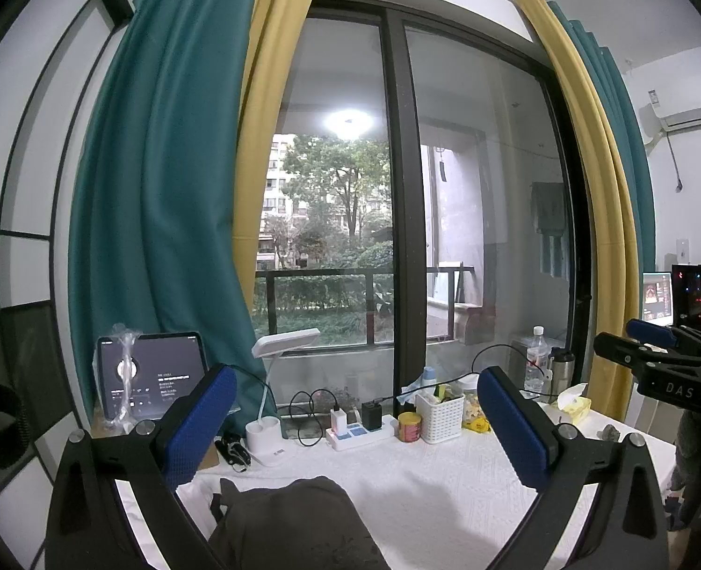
Need depth of point (159, 252) from the camera. I need it in centimeters. Digits only.
Answer: 47.7
Need depth of point (239, 125) from the camera. I need it in centimeters. Digits only.
Answer: 47.5
Need depth of point (494, 245) from the camera. I need it in centimeters. Digits only.
Answer: 80.8
Need depth of point (381, 295) from the camera. I need it in centimeters. Digits only.
Answer: 75.9
Need depth of point (355, 357) from the camera. I need it in centimeters. Digits only.
Answer: 74.7
Need depth of point (516, 127) from the camera. I need it in centimeters. Digits only.
Answer: 83.2
Give me the depth of point (525, 183). I need it in centimeters. Digits only.
Answer: 84.5
